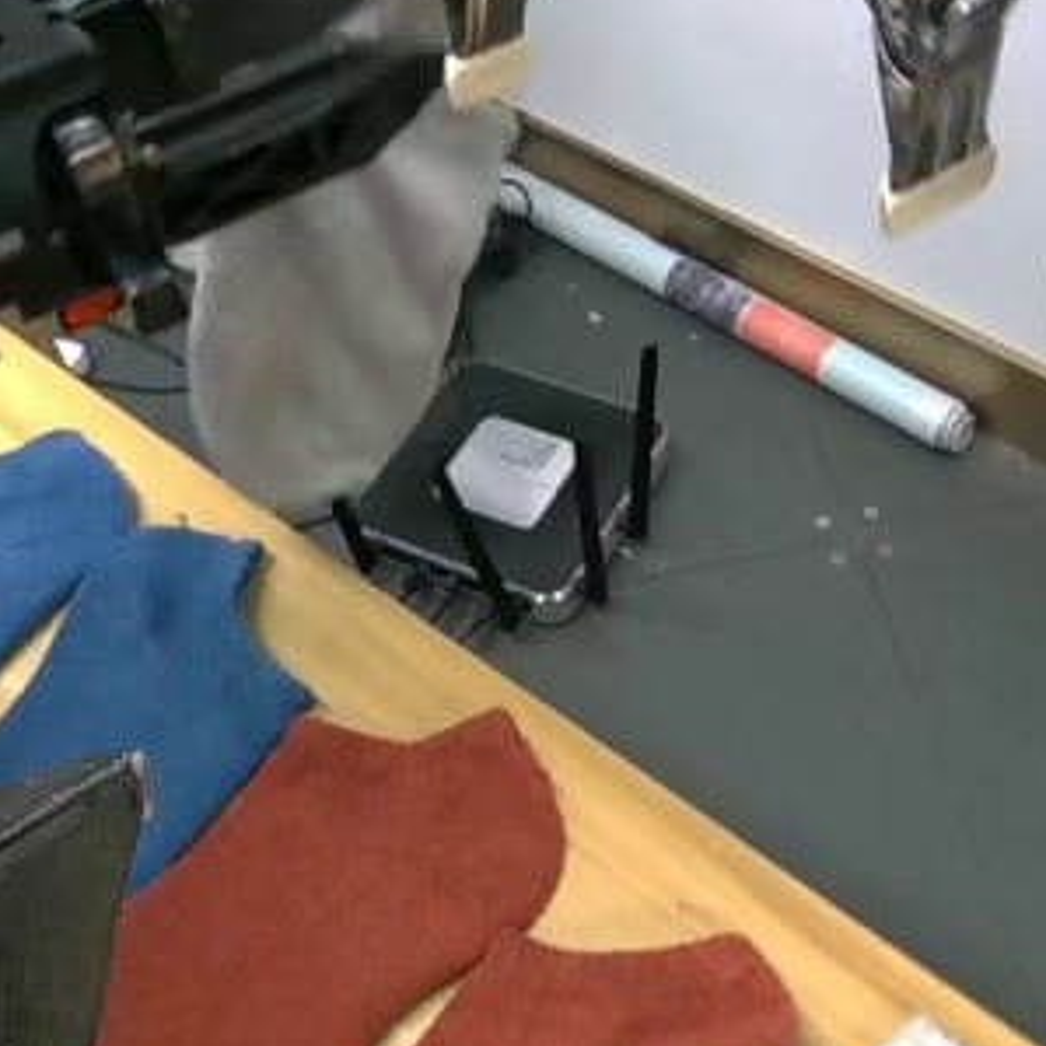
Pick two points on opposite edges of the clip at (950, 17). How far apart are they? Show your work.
Physical size ≈ 2.1 cm
Endpoints: (874, 25), (1010, 12)
Size in pixels = √((1010 - 874)² + (25 - 12)²) = 137 px
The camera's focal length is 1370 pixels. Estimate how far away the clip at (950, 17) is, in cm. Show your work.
Depth = focal length · physical size / size in pixels = 1370 · 2.1 / 137 = 21.0 cm
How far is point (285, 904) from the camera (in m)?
0.37
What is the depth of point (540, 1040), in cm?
34.2
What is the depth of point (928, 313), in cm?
121.7
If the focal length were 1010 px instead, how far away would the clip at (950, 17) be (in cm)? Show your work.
Depth = focal length · physical size / size in pixels = 1010 · 2.1 / 137 = 15.5 cm
